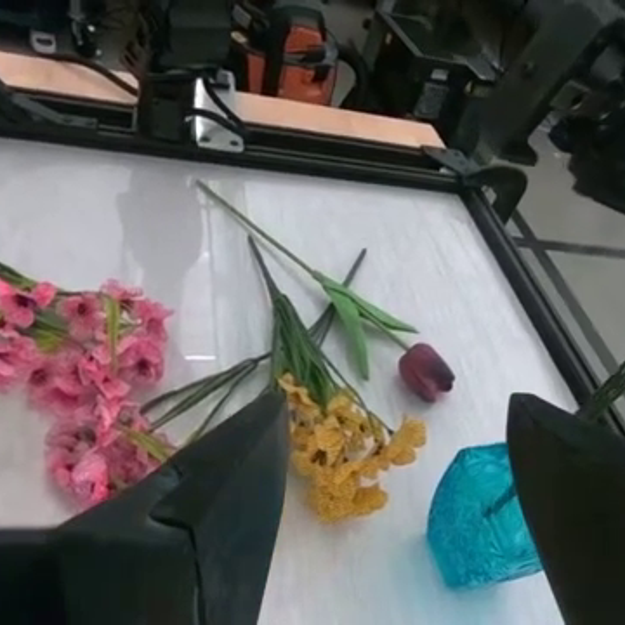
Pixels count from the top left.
the dark tulip width across = 4.4 centimeters.
depth to the dark tulip = 44.3 centimeters.
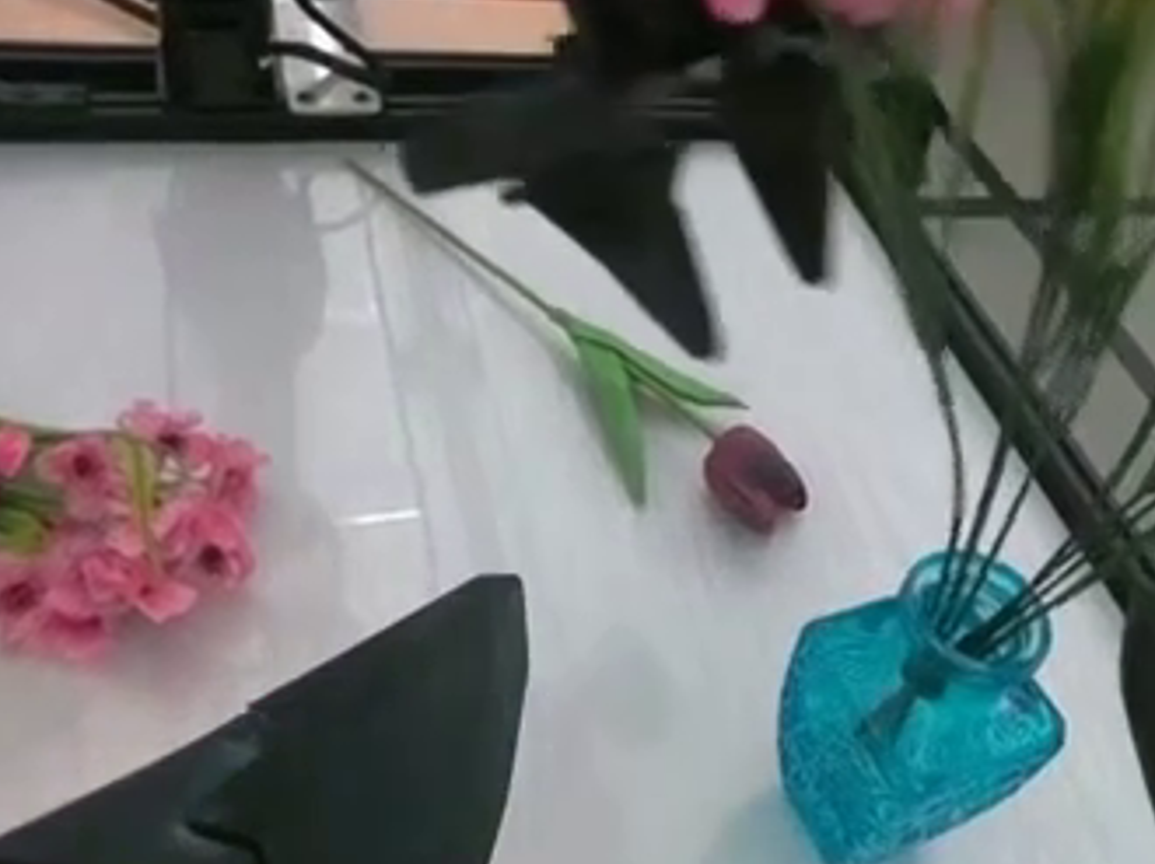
the blue vase width across = 7.8 centimeters.
depth to the blue vase = 34.5 centimeters.
